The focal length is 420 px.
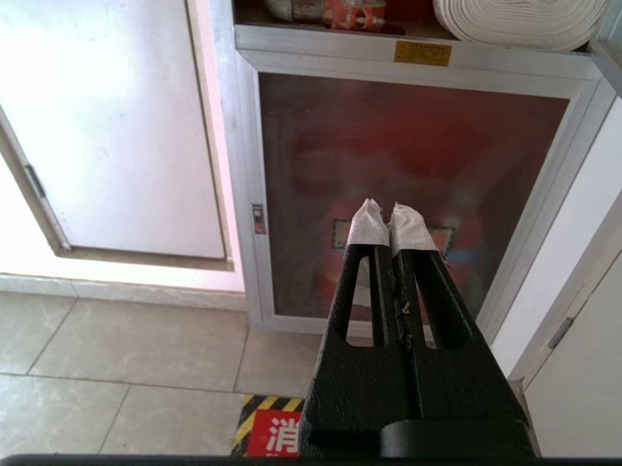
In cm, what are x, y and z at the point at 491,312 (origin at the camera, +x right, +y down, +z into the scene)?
(48.4, 21.5, 108.1)

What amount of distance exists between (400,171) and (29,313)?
132.4 centimetres

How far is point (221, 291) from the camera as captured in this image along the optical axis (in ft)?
4.713

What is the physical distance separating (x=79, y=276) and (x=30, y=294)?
0.205 metres

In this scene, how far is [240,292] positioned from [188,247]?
0.223 metres

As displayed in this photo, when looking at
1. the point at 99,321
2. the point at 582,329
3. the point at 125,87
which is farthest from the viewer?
the point at 99,321

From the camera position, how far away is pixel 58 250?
1411 millimetres

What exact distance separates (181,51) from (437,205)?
25.82 inches

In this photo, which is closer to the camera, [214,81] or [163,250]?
[214,81]

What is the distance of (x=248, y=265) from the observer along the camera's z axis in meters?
1.063

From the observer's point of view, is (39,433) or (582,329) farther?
(39,433)

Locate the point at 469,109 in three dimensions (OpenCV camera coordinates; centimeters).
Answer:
(28.4, -22.2, 73.0)

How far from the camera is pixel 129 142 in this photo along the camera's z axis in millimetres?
1135

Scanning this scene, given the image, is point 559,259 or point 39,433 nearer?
point 559,259

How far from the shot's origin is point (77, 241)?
1407 millimetres

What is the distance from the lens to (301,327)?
121.0cm

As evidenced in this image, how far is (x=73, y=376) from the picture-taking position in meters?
1.301

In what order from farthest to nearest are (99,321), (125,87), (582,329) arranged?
1. (99,321)
2. (125,87)
3. (582,329)

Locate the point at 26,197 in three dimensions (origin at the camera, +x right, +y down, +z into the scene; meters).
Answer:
(-0.799, -0.100, 1.271)

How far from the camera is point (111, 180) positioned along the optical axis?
4.020ft

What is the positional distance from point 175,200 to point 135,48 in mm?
419

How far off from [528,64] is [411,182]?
298 mm

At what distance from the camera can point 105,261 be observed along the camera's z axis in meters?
1.407
